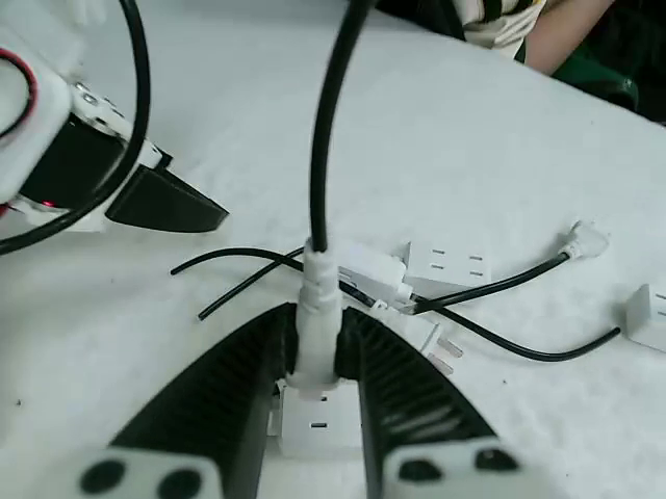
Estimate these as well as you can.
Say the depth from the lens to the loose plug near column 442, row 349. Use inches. Maybe 10.0in.
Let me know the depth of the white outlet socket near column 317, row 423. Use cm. Estimated at 22.8cm.
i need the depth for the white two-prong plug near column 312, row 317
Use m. Roughly 0.121m from the viewpoint.
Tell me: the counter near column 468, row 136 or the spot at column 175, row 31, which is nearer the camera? It looks like the counter near column 468, row 136 is nearer.
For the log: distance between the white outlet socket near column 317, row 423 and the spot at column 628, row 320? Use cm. Around 18.1cm.
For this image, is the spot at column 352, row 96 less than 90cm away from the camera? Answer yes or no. Yes
